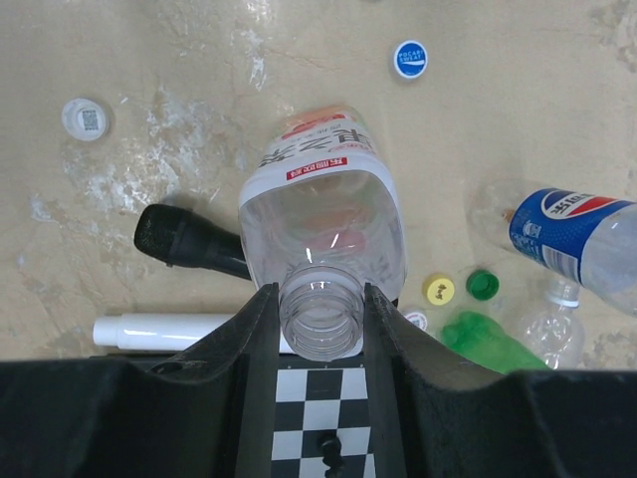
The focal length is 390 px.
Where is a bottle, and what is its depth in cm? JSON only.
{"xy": [321, 221], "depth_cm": 16.2}
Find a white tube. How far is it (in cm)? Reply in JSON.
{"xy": [157, 333], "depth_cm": 33.5}
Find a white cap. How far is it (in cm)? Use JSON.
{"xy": [85, 119], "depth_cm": 30.4}
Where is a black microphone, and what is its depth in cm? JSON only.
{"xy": [173, 234], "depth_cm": 29.5}
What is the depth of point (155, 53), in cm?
29.9
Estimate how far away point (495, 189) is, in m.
0.38
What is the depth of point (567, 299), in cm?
37.7
